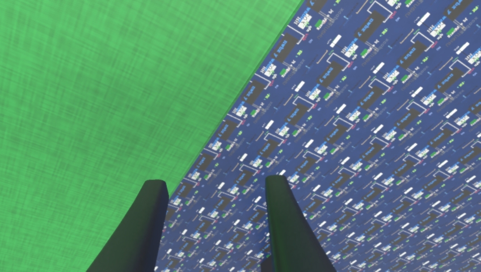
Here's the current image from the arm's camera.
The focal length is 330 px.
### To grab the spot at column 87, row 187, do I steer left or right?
For the spot at column 87, row 187, it's left.

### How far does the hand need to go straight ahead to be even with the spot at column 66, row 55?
0.068 meters from the fingertips.

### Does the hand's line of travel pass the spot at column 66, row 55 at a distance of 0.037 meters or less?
No.

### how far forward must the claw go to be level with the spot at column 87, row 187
It's 0.070 meters.

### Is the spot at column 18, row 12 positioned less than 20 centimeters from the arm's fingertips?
Yes.

